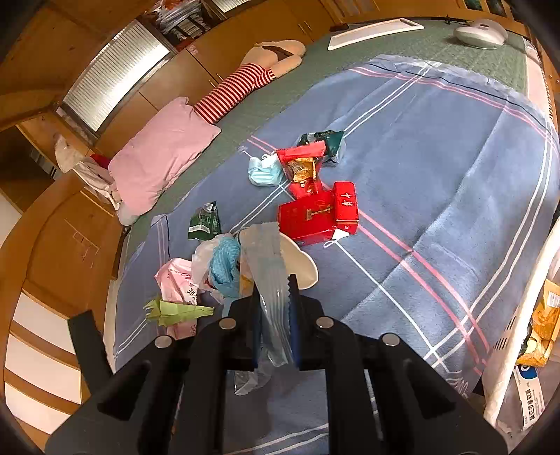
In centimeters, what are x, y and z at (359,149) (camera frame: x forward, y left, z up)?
(28.8, -12.2, 11.4)

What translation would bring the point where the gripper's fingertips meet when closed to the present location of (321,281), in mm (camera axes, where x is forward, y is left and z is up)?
(89, -45, -20)

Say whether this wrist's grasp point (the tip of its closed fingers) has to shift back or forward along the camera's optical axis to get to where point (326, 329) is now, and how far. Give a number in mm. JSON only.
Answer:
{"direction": "back", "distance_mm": 57}

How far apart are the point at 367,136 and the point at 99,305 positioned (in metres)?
0.83

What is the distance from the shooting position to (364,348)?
0.216ft

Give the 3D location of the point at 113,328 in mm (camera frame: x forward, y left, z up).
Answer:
(469, 508, -313)

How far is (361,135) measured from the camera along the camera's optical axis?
0.992 feet

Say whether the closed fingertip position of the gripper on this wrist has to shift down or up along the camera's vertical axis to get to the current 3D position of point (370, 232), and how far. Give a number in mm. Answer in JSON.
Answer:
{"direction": "up", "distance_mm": 31}

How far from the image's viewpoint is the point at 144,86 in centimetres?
90.8

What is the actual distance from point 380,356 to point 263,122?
0.62 meters

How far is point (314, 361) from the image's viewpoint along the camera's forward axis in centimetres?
6.3

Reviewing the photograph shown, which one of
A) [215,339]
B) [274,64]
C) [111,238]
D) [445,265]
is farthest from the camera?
[274,64]

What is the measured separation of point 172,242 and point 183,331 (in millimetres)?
270

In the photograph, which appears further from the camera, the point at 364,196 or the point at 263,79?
the point at 263,79

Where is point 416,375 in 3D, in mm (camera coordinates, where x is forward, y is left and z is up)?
(45, -44, -46)

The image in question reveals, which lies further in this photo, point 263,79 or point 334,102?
point 263,79

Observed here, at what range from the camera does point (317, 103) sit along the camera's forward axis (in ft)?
1.45

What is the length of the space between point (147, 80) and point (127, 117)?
26.1cm

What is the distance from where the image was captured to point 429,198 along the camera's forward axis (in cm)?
18.9

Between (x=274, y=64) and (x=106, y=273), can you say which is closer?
(x=106, y=273)

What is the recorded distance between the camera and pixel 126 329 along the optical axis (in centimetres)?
39.9

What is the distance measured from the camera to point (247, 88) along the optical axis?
0.87m

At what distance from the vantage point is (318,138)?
28.3cm

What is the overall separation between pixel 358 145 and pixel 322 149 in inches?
3.20

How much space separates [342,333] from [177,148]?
32.77 inches

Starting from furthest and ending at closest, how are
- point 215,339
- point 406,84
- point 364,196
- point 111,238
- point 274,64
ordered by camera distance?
point 274,64, point 111,238, point 406,84, point 364,196, point 215,339

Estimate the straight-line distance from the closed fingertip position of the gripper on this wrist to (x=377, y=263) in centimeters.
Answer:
11.5
